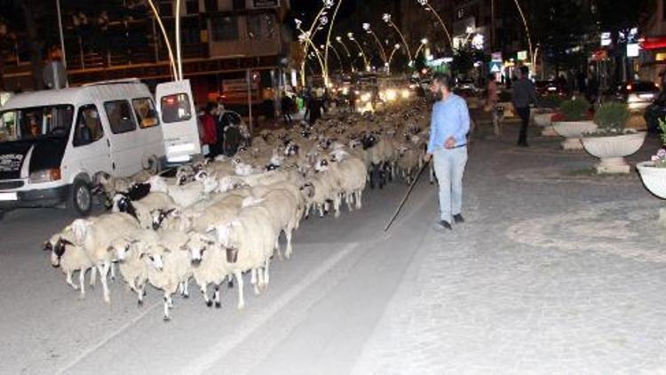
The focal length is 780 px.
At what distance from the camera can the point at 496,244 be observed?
363 inches

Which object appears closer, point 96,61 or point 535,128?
point 535,128

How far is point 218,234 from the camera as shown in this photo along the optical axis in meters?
8.20

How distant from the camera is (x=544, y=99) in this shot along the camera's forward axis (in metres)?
28.6

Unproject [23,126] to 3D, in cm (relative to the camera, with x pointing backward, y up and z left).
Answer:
(-1623, 126, 643)

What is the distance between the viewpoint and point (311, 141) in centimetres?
1931

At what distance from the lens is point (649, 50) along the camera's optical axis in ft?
152

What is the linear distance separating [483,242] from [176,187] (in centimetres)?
552

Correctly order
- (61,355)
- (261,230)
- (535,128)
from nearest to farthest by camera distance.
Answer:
1. (61,355)
2. (261,230)
3. (535,128)

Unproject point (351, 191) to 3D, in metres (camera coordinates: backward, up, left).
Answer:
(-13.73, -0.07, -0.32)

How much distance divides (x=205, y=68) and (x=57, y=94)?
45175mm

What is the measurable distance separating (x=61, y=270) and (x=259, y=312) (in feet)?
13.1

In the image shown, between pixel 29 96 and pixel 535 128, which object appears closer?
pixel 29 96

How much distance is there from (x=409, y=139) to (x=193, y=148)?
19.1 feet

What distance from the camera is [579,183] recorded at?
1372 cm

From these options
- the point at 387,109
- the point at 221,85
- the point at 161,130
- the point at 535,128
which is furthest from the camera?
the point at 221,85

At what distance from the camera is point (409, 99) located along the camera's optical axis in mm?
53031

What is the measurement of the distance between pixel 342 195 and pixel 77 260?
236 inches

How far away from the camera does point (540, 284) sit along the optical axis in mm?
7320

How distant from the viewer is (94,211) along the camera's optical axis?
53.1 feet

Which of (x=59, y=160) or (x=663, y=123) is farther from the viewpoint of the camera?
(x=59, y=160)

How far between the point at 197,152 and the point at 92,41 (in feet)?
73.1

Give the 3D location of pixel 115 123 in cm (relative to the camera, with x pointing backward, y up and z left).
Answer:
(-1712, 141, 476)
